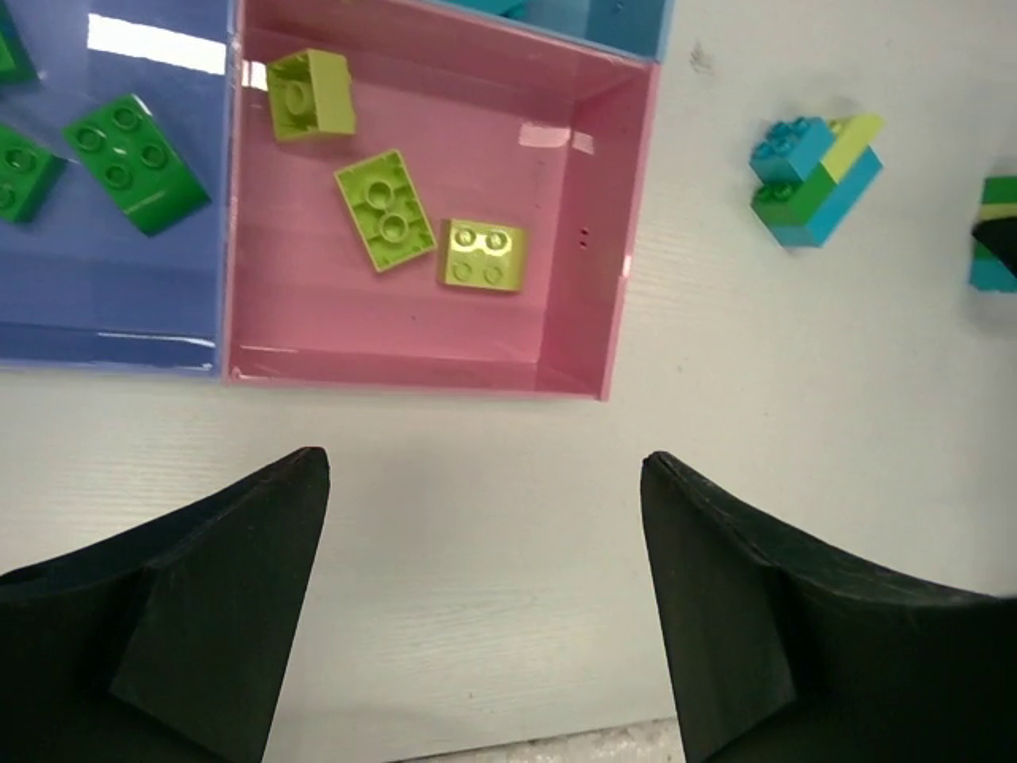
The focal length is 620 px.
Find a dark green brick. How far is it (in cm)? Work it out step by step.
Position in the image: (779, 202)
Edges: (789, 183), (804, 225)
Span in the image = √((804 − 789)² + (225 − 183)²) = 45 px
True span ≈ 2.5 cm
Depth = focal length × true span / span in the image = 620 × 2.5 / 45 = 34.4 cm
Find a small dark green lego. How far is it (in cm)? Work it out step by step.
Position in the image: (118, 142)
Edges: (104, 188), (168, 143)
Span in the image = √((168 − 104)² + (188 − 143)²) = 78 px
True span ≈ 3.1 cm
Depth = focal length × true span / span in the image = 620 × 3.1 / 78 = 24.6 cm
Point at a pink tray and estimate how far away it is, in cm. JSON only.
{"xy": [520, 127], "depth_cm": 31.8}
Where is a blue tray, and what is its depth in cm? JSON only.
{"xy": [97, 293], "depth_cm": 27.3}
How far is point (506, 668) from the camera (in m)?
0.397
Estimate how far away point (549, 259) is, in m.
0.339
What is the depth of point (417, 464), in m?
0.345
